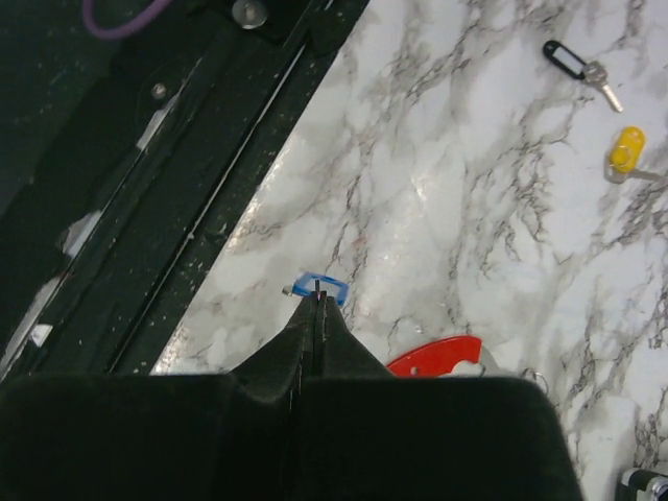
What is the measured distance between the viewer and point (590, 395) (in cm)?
33.0

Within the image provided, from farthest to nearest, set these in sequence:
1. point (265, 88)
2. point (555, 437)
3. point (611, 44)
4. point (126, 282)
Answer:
point (611, 44)
point (265, 88)
point (126, 282)
point (555, 437)

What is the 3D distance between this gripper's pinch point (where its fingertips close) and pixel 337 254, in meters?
0.178

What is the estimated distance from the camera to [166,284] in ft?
1.034

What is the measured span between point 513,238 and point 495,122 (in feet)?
0.339

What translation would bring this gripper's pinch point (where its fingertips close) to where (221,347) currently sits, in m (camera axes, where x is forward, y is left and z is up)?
(0.158, 0.080, -0.051)

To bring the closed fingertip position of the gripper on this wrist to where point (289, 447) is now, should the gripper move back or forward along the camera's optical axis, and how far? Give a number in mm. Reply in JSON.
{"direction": "back", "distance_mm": 91}

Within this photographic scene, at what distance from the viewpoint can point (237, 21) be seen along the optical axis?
1.124 ft

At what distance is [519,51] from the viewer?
37.0cm

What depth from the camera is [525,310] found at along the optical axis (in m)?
0.335

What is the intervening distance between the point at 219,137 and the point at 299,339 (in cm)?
27.1

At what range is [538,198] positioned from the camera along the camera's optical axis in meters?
0.350

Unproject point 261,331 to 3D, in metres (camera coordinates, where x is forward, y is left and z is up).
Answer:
(0.312, 0.057, -0.060)

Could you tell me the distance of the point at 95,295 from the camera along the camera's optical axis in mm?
305

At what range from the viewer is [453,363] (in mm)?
319

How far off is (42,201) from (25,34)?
139 mm

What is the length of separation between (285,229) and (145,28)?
0.204 m

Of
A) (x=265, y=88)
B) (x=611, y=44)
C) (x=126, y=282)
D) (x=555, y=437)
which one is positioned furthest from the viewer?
(x=611, y=44)

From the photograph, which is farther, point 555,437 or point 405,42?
point 405,42

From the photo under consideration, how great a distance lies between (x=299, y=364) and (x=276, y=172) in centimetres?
26.2

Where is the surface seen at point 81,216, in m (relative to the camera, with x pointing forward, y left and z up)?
(0.309, 0.194, 0.028)

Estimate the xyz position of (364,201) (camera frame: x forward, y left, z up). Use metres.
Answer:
(0.335, -0.023, 0.041)

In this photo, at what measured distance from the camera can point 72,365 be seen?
0.297 metres

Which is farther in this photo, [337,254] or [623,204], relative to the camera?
[623,204]

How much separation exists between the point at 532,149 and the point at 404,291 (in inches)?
6.76

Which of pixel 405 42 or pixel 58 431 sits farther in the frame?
pixel 405 42

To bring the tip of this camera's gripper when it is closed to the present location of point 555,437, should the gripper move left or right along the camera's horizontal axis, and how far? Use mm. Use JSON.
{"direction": "right", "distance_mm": 23}
